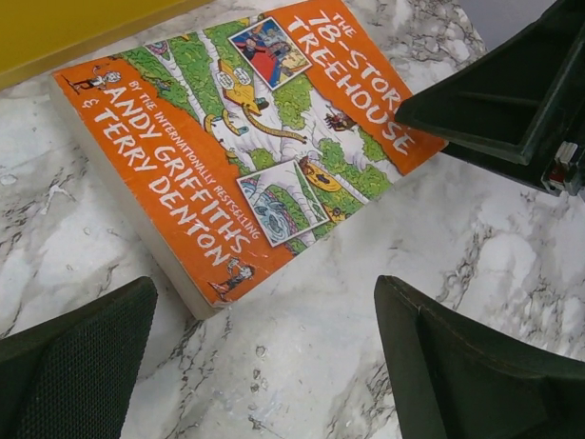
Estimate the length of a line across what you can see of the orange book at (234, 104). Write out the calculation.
Real size: about 12.8 cm
Endpoints: (187, 33), (322, 235)
Size in the image = sqrt((322 - 187)^2 + (235 - 33)^2) = 243 px
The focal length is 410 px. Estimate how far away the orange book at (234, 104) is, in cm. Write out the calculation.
Distance = focal length * real size / size in the image = 410 * 12.8 / 243 = 21.6 cm
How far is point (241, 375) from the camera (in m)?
0.212
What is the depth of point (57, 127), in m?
0.198
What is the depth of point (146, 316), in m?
0.141
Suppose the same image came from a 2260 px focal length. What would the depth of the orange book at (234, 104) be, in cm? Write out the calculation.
Distance = focal length * real size / size in the image = 2260 * 12.8 / 243 = 119.0 cm
